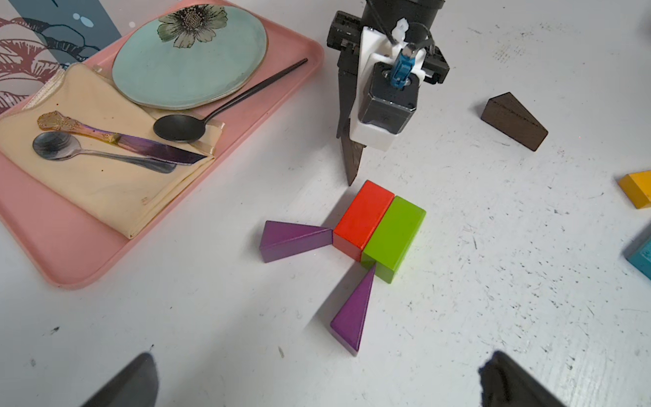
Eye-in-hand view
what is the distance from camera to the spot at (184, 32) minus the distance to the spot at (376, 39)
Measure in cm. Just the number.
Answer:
20.9
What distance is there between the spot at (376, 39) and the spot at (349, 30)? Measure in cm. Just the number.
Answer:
2.8
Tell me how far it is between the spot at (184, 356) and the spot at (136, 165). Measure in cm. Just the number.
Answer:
19.4
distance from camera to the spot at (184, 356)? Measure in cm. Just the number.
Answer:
27.0
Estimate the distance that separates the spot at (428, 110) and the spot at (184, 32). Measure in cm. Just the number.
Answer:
35.3
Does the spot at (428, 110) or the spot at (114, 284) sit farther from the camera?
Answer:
spot at (428, 110)
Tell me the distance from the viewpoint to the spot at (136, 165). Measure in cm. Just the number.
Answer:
35.1
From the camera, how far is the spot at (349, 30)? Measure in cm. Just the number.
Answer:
26.0
